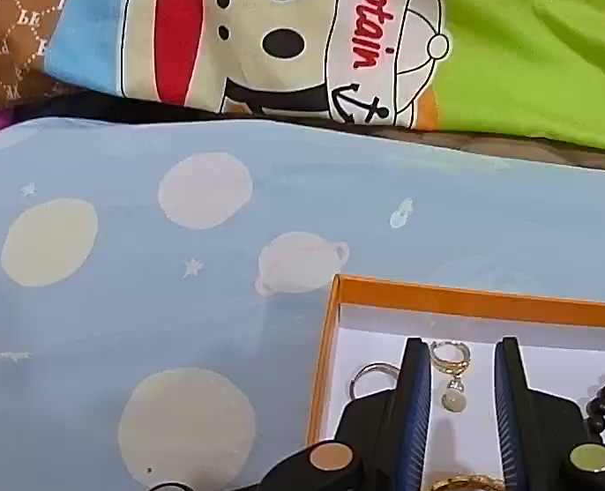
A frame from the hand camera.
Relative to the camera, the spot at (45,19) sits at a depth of 12.6 in.
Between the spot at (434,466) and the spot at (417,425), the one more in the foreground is the spot at (417,425).
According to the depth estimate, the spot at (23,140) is 11.4 in from the camera.
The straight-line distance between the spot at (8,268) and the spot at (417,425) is 8.3 in.
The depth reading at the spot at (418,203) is 10.1 in.
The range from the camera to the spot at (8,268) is 9.0 in.
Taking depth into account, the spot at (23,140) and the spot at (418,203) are 9.1 in apart.
